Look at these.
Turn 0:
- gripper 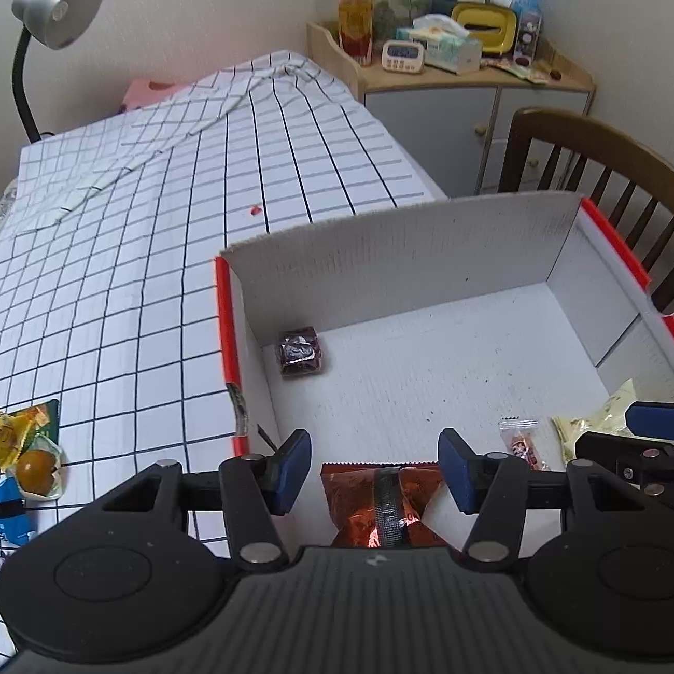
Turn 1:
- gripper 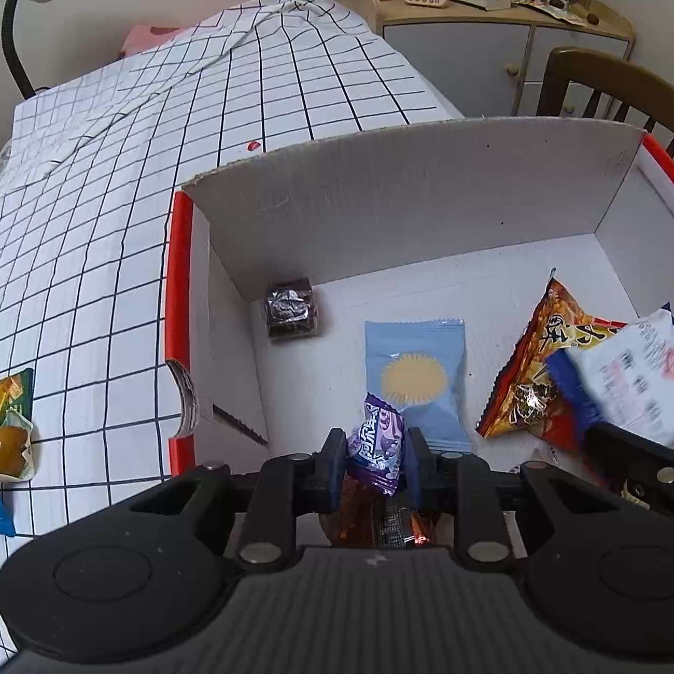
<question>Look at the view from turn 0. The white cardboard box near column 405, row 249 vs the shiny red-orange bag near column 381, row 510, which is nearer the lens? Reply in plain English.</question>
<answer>The white cardboard box near column 405, row 249 and the shiny red-orange bag near column 381, row 510 differ in depth, and the closer of them is the shiny red-orange bag.</answer>
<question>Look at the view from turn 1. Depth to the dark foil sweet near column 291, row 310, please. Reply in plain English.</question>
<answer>The distance between the lens and the dark foil sweet near column 291, row 310 is 0.222 metres.</answer>
